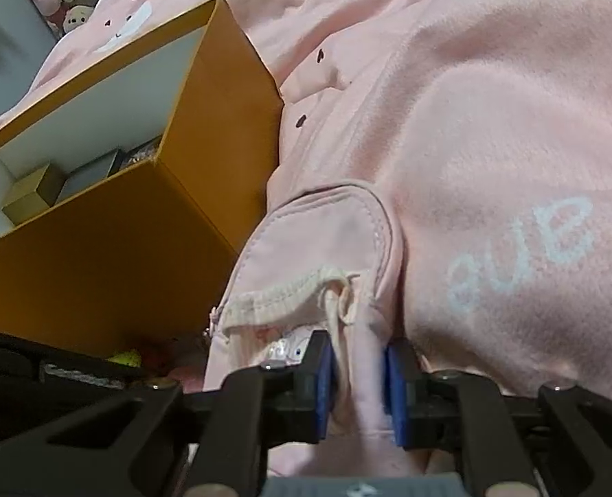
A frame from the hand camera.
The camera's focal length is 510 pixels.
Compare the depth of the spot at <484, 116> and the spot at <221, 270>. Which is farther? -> spot at <221, 270>
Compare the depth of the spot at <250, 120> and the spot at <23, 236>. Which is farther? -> spot at <250, 120>
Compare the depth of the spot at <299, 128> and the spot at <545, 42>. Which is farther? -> spot at <299, 128>
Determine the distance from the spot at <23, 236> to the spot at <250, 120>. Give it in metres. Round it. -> 0.16
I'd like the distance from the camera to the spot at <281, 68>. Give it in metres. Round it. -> 0.45
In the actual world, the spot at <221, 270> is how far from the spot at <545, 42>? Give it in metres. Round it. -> 0.19
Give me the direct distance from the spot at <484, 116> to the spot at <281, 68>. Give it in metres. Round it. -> 0.33
